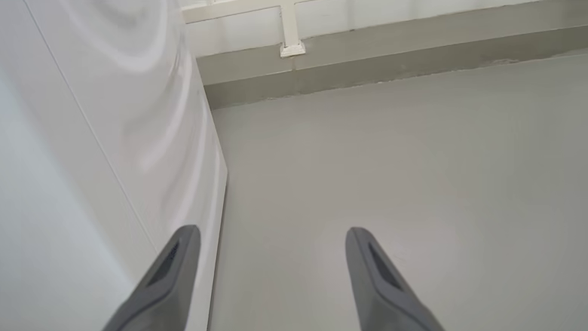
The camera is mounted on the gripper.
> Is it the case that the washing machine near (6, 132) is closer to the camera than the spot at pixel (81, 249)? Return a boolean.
true
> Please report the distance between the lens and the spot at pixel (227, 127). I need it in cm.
85.9 cm
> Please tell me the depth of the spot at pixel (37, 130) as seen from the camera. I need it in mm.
204 mm
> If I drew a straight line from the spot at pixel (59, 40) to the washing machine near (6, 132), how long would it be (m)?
0.069 m
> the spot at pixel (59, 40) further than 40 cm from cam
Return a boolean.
false
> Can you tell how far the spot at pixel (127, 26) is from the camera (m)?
0.333 m
